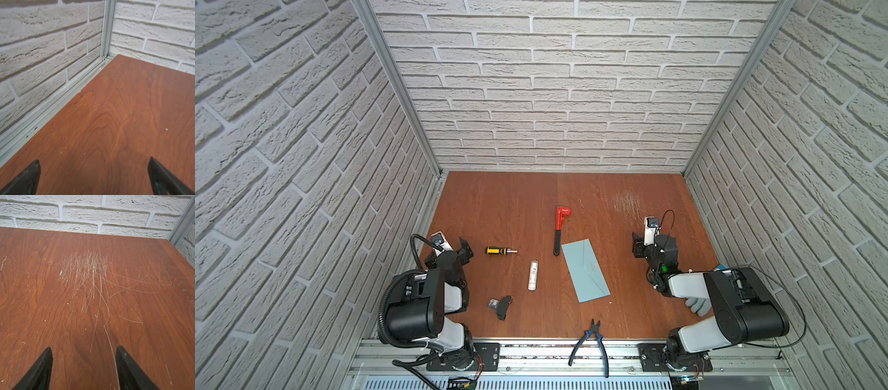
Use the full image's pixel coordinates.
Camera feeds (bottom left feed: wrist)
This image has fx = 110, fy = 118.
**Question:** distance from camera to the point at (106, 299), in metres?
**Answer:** 0.221 metres

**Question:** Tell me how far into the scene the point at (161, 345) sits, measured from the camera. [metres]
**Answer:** 0.184 metres

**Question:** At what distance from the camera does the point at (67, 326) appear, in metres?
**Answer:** 0.175 metres

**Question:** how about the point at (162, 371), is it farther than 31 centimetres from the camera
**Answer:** no

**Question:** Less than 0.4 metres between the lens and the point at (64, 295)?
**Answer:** yes

